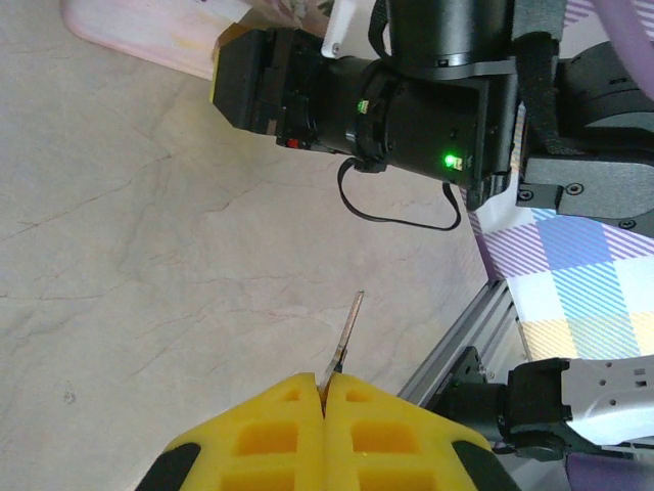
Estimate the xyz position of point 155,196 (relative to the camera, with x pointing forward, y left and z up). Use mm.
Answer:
(266, 110, 33)

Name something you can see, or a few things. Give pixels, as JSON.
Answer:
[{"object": "key", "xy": [347, 329]}]

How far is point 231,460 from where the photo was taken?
5.9cm

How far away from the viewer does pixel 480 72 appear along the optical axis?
162 mm

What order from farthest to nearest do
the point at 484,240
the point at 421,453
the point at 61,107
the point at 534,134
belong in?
the point at 484,240 > the point at 61,107 > the point at 534,134 > the point at 421,453

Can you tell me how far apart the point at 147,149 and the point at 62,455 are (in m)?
0.184

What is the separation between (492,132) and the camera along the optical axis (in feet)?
0.567

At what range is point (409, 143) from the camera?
20.1 centimetres

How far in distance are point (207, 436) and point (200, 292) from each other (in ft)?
0.722

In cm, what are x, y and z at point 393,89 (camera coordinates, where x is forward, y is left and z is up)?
(20.4, -3.7, 8.0)

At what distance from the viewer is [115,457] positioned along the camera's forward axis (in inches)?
8.60

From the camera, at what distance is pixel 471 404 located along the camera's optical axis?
1.429ft

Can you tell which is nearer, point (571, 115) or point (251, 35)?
point (571, 115)

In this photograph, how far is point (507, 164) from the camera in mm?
177

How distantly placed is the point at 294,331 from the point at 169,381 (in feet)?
0.366

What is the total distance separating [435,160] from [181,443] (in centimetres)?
16.9

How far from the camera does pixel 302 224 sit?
0.363m

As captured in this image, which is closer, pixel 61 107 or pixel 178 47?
pixel 61 107
